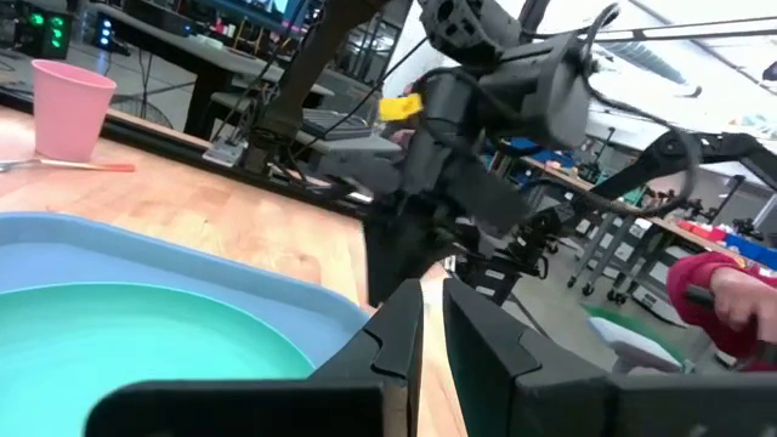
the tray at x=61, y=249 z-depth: 350 millimeters
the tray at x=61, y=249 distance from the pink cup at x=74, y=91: 229 millimeters
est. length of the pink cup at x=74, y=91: 121 millimeters
